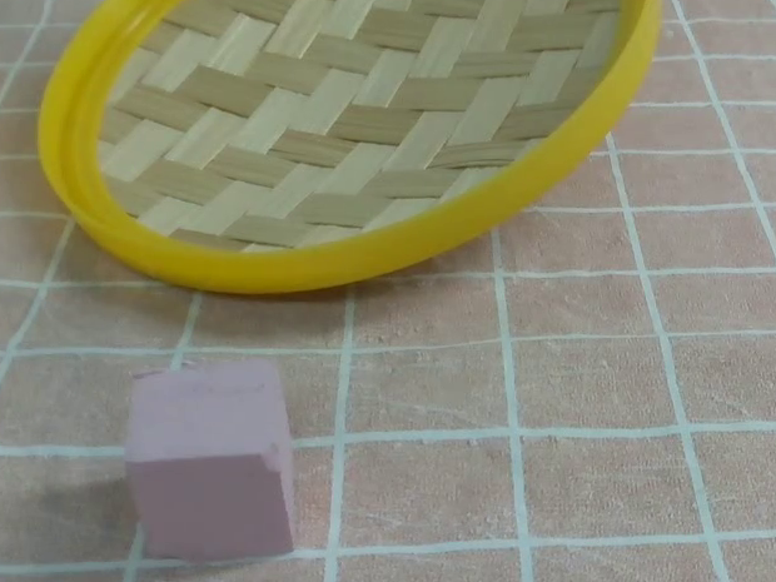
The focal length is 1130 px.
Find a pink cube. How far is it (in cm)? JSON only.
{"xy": [207, 428], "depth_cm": 26.6}
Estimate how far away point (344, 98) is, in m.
0.419
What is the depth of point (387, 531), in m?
0.290
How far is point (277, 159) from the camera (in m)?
0.403
